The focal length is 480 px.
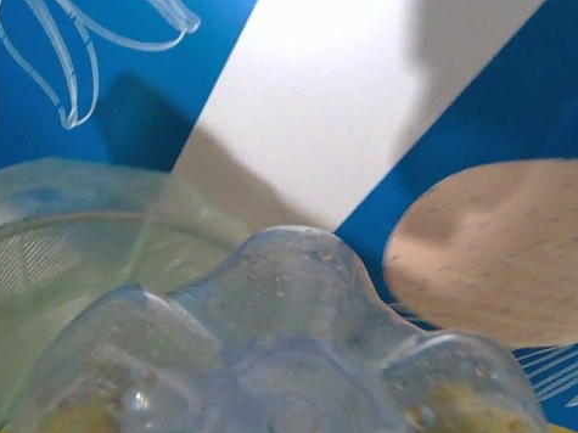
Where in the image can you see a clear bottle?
(291,419)

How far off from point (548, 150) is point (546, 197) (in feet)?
0.11

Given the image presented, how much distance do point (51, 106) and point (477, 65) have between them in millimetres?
283

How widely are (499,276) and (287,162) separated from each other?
6.69 inches

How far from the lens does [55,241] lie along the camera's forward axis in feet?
0.86

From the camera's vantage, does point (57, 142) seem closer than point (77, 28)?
No

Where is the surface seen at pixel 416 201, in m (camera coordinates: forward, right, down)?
(0.323, 0.085, -0.010)

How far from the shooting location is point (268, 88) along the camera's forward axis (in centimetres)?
30.0

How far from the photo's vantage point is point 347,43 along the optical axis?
0.901ft

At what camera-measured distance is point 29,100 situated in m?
0.34

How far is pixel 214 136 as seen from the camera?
32.8 cm

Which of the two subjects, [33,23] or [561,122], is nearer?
[561,122]

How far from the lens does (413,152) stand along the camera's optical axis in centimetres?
30.4

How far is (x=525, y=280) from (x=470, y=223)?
62 millimetres

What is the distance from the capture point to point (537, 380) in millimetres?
392

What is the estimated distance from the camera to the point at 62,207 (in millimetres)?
254

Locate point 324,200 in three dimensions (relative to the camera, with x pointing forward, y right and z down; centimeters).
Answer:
(33.8, 2.4, -1.1)

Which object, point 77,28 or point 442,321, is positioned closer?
point 77,28
